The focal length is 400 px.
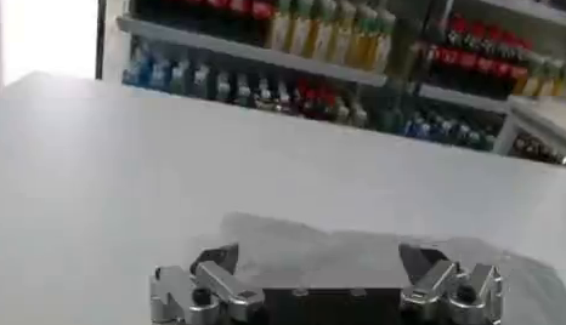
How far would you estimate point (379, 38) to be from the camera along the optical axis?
1339mm

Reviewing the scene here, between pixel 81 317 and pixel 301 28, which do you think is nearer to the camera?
pixel 81 317

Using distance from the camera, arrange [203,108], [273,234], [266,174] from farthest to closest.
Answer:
[203,108]
[266,174]
[273,234]

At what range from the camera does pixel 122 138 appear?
1.433 feet

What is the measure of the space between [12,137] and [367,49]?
3.827 feet

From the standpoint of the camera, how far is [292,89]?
4.872 feet

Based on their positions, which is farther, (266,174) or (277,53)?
(277,53)

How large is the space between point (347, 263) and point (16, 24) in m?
1.99

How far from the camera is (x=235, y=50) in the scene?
1281mm

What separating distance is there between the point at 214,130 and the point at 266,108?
2.921ft

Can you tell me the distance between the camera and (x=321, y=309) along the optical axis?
0.440ft

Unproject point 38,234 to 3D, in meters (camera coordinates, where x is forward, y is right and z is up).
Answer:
(0.288, -0.172, -0.051)

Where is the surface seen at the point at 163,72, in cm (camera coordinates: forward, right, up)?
(133.5, -39.5, 30.0)

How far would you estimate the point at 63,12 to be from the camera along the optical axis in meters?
1.75

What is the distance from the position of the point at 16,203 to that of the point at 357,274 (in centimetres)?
27.0

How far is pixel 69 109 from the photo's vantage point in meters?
0.47

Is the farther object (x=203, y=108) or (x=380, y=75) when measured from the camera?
(x=380, y=75)

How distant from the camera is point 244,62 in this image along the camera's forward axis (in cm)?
150.8

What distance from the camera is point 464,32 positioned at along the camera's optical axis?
1.39 meters

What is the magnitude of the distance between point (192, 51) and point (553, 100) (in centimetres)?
121.8

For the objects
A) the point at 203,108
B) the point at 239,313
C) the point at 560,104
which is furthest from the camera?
the point at 560,104

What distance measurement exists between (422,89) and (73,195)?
1.30 m

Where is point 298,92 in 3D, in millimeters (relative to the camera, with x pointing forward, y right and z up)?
(1455, 57, 254)
